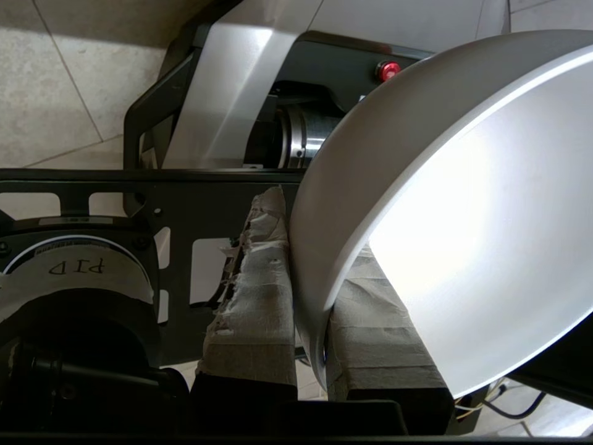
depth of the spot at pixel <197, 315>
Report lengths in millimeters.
It's about 299 millimeters away.
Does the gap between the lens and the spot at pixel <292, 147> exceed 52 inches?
no
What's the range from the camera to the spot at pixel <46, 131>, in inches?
23.5 inches from the camera.
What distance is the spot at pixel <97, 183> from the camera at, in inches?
Roughly 9.3 inches from the viewpoint.
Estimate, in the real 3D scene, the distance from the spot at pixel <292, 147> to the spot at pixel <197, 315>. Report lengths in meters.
Estimated: 0.315 meters.
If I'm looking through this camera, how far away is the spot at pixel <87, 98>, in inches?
Looks like 23.5 inches.
